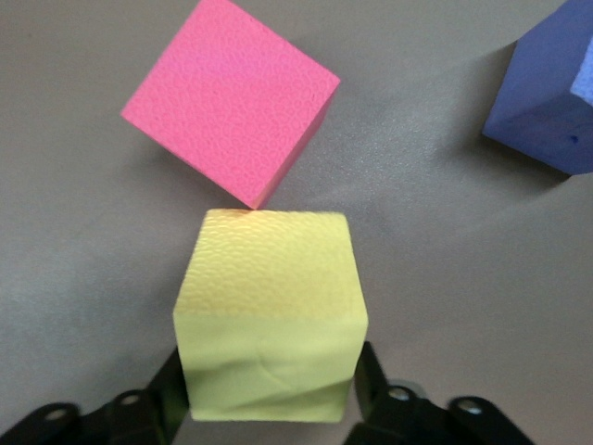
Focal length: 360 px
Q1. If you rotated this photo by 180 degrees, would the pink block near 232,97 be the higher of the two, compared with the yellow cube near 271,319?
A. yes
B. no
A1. B

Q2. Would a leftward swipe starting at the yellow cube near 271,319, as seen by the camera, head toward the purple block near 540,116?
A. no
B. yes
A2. A

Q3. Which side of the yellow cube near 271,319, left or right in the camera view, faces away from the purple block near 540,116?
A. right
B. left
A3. B

